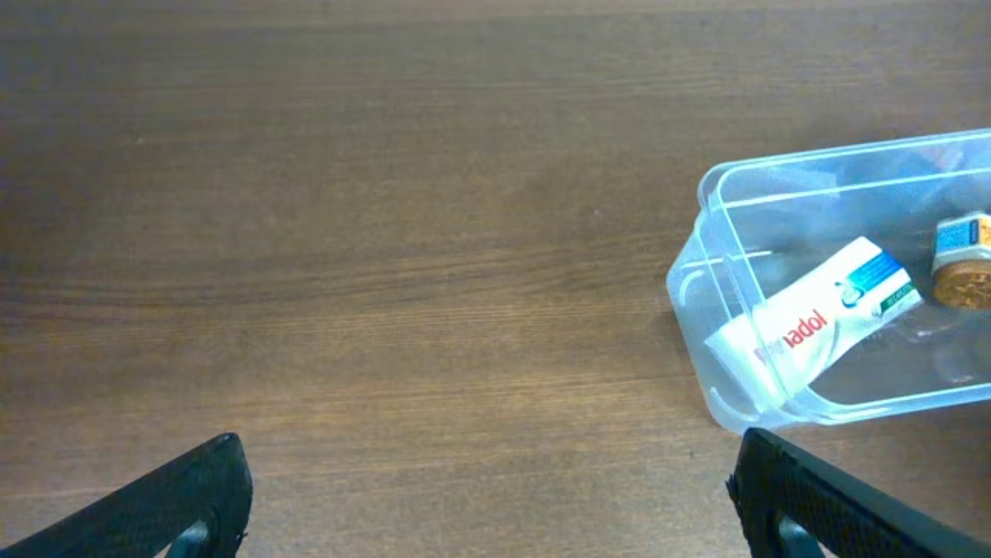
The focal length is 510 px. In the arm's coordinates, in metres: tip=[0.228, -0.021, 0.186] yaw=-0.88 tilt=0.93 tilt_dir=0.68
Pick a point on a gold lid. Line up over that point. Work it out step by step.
Gold lid: at (962, 292)
Spot straight below the gripper: (485, 509)
Error right in the picture ≈ 0.303 m
Error up in the picture ≈ 0.128 m
Picture right, in the arm's axes = (cos(yaw), sin(yaw)) = (cos(-0.88), sin(-0.88)) = (0.637, -0.771)
Picture up, in the arm's axes = (-sin(yaw), cos(yaw)) = (0.771, 0.637)
Move = error right × picture right + error up × picture up = 0.303 × (0.637, -0.771) + 0.128 × (0.771, 0.637) = (0.292, -0.152) m
Goal = tip + move = (0.228, -0.021) + (0.292, -0.152) = (0.520, -0.173) m
Distance to move = √(0.292² + (-0.152)²) = 0.329 m
Lined up before the move (within 0.02 m)? 0.329 ≥ 0.02, so no
